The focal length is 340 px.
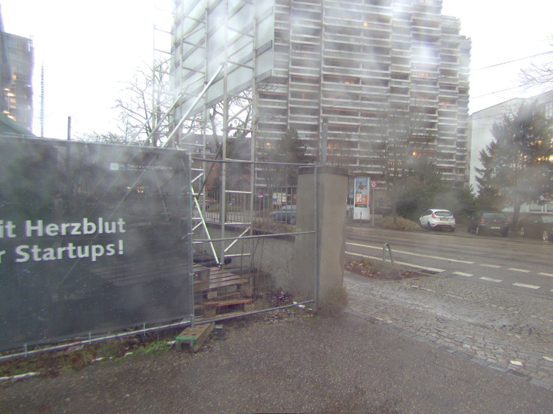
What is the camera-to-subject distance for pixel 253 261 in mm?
6011

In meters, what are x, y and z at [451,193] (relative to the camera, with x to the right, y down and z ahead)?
(15.94, -1.16, 30.95)

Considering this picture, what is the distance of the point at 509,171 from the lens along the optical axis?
23282 millimetres

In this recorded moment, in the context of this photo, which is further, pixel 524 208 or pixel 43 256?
pixel 524 208

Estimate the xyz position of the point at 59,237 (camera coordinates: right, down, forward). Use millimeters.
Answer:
(-1954, 262, 3078)

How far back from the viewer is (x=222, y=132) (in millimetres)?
16515

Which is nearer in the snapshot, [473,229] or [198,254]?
[198,254]

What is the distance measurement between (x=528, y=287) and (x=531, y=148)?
66.9 ft

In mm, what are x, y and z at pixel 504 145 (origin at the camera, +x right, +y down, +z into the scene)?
(15872, -4160, 23663)

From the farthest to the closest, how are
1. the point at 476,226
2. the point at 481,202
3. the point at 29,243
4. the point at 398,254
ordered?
the point at 481,202, the point at 476,226, the point at 398,254, the point at 29,243

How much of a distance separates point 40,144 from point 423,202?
29.1m

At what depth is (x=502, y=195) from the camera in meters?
24.7

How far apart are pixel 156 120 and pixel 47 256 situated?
4.14m

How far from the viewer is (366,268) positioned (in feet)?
26.4

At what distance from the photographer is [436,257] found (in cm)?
1084

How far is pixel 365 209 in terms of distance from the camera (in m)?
29.9

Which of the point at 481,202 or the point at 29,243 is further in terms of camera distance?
the point at 481,202

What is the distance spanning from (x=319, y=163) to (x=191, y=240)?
4855 cm

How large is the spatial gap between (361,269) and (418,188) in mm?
26794

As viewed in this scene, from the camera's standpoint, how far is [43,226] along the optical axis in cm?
303

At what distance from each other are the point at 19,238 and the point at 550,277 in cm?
1037

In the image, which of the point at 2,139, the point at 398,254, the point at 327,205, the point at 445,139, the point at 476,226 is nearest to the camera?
the point at 2,139

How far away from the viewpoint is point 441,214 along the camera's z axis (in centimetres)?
2306
